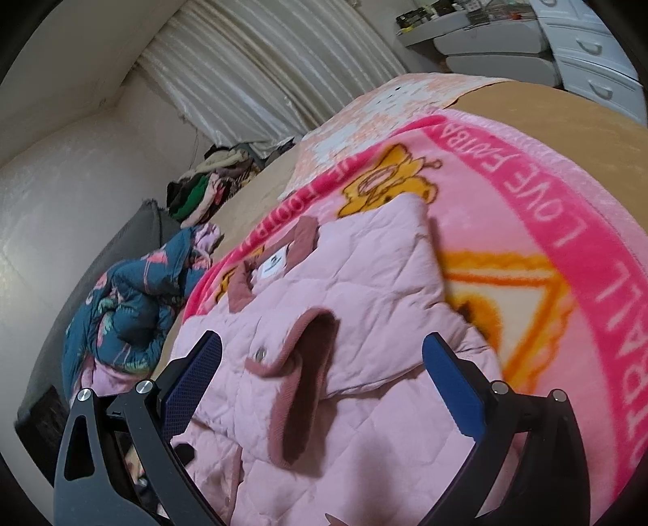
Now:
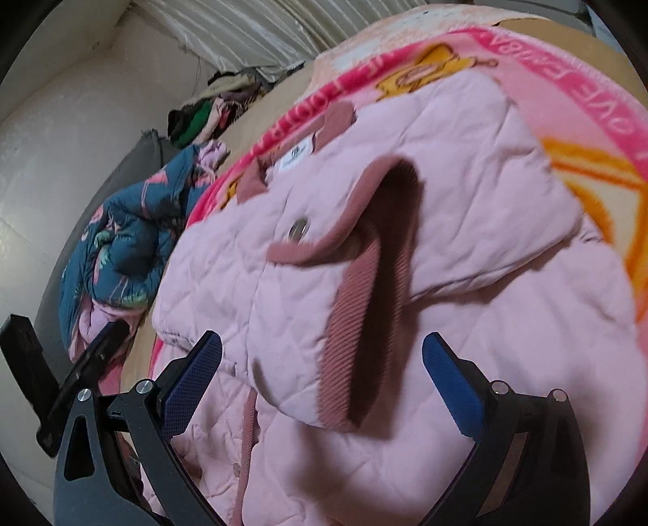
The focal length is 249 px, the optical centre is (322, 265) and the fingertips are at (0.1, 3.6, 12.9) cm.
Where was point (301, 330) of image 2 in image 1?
[260, 413]
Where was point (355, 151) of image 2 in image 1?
[306, 283]
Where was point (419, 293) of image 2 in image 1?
[332, 393]
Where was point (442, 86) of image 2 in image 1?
[374, 220]
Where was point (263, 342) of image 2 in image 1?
[242, 418]
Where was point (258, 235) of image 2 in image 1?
[239, 350]
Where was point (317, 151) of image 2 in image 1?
[286, 270]
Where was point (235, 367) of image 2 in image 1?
[227, 431]
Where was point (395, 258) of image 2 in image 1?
[315, 374]
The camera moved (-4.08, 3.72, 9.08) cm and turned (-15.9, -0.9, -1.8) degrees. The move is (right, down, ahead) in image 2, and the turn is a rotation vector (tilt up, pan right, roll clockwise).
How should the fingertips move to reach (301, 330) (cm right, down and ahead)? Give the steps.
Match in image 1: (260, 413)
Lens distortion: too large to triangulate
Depth ≈ 10.7 cm
Right of the camera = (x − centre x) × depth ÷ focal length = (301 − 322) × 10.7 ÷ 249 = -0.9 cm
Down from the camera = (y − centre y) × depth ÷ focal length = (330 − 265) × 10.7 ÷ 249 = 2.8 cm
Offset = (right, down, depth) − fingertips = (-0.9, 2.8, 10.7) − (0.1, 3.6, 12.9) = (-1.0, -0.8, -2.2) cm
Would closing now pinch that exact spot? maybe
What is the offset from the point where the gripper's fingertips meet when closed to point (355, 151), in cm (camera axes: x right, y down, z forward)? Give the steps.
Match in image 1: (306, 283)
Lens distortion: too large to triangulate
Depth ≈ 19.2 cm
Right of the camera ≈ 2.8 cm
Down from the camera ≈ -9.6 cm
Offset = (right, down, depth) − fingertips = (2.8, -9.6, 19.2) − (0.1, 3.6, 12.9) = (2.7, -13.2, 6.3) cm
Would closing now pinch that exact spot? no
